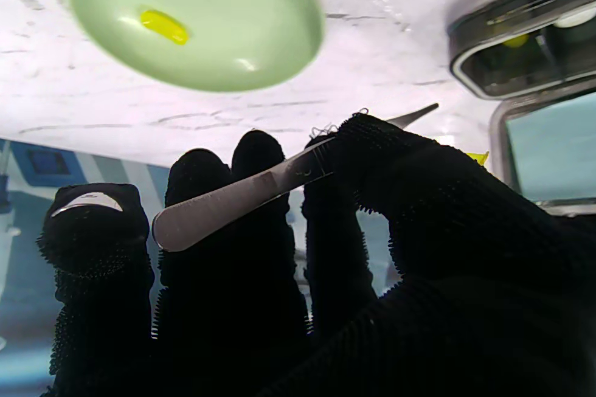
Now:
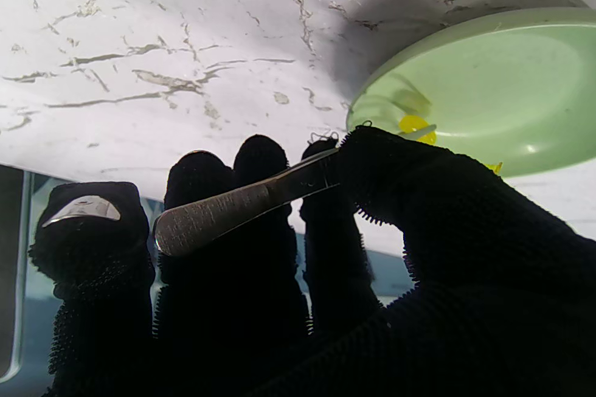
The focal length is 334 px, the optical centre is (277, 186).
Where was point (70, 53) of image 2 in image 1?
out of view
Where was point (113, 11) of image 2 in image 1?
out of view
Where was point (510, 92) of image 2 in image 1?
[234, 5]
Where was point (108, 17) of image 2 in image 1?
out of view
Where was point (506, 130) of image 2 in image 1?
[251, 44]
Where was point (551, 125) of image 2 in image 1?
[278, 39]
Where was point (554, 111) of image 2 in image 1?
[275, 25]
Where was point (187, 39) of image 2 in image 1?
out of view
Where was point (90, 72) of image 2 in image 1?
out of view
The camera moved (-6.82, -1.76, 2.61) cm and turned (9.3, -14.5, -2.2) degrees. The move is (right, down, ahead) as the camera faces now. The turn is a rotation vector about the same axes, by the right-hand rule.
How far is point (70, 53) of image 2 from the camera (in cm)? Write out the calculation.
Same point in image 1: out of view, so can't triangulate
Depth by eye ≈ 15.4 cm
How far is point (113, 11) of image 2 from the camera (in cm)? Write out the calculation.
Same point in image 1: out of view, so can't triangulate
Depth by eye ≈ 12.6 cm
